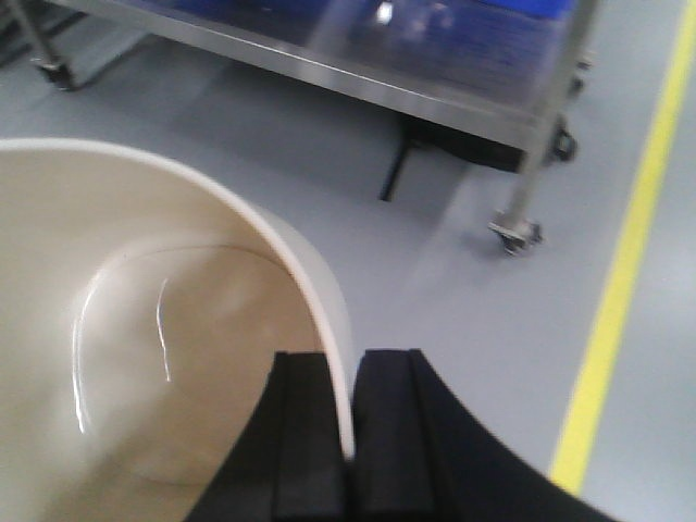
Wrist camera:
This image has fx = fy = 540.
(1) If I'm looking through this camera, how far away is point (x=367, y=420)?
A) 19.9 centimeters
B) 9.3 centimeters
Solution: B) 9.3 centimeters
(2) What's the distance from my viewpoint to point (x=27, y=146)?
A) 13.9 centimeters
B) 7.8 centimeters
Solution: A) 13.9 centimeters
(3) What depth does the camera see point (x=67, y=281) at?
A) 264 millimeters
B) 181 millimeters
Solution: B) 181 millimeters
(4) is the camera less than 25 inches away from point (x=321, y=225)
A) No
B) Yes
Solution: A) No
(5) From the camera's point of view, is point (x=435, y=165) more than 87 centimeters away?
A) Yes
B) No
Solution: A) Yes
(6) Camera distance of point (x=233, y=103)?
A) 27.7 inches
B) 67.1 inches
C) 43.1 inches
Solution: B) 67.1 inches
